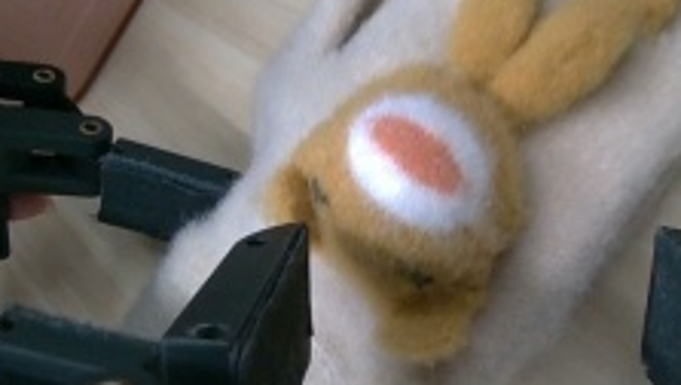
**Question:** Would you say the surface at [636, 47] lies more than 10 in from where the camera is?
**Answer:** no

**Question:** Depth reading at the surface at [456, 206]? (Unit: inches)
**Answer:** About 4.4 in.

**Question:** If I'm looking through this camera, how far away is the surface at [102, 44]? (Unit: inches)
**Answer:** Estimated at 10.0 in.

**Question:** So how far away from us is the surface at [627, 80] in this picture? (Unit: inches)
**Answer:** I'd say 4.8 in.

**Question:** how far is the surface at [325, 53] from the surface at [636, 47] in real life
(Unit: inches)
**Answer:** Close to 2.7 in.

